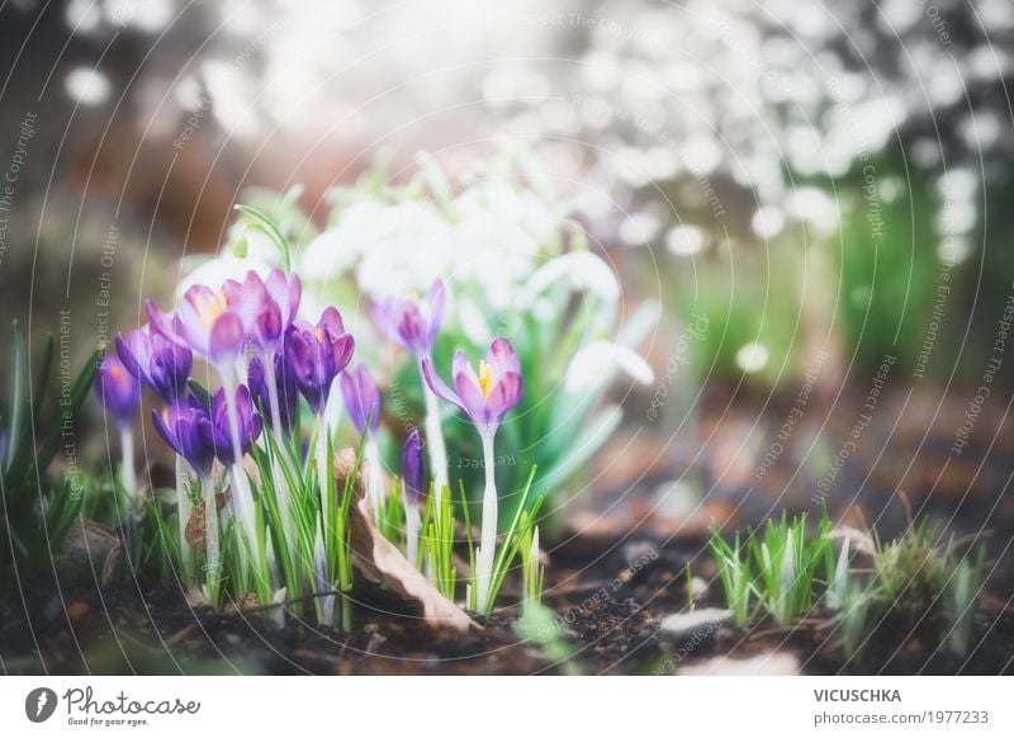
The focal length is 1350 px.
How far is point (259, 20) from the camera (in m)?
0.492
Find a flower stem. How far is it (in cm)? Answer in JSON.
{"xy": [240, 474], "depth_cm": 48.4}
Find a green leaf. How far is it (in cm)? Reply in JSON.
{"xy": [67, 408], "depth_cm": 49.1}
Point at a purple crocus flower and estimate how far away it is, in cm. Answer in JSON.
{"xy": [317, 355], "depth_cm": 48.5}
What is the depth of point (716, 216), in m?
0.505
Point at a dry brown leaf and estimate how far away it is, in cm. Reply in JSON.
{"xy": [389, 554], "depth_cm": 49.0}
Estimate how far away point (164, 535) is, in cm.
48.9
